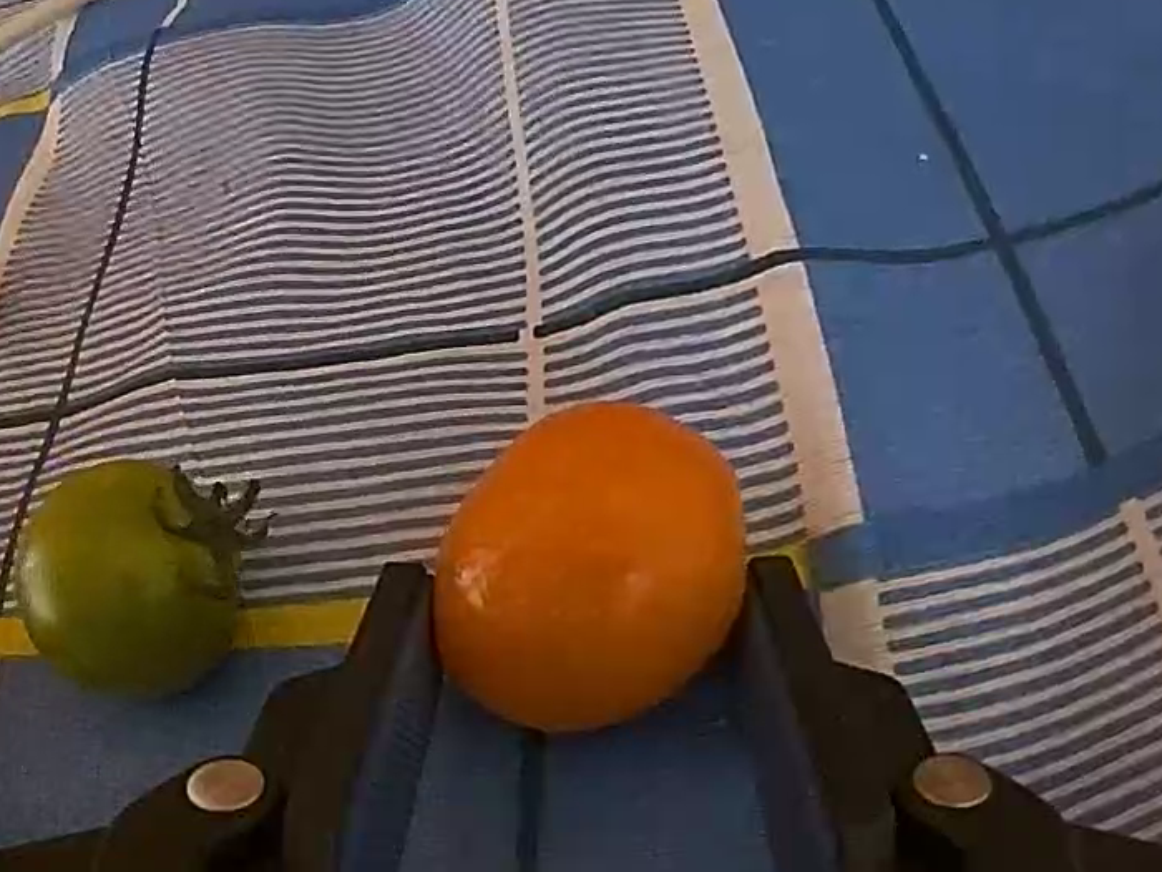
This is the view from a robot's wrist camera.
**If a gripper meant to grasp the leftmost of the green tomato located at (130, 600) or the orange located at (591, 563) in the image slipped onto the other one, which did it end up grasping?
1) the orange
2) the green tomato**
1

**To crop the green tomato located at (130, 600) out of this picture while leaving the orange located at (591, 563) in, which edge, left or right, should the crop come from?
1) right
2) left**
2

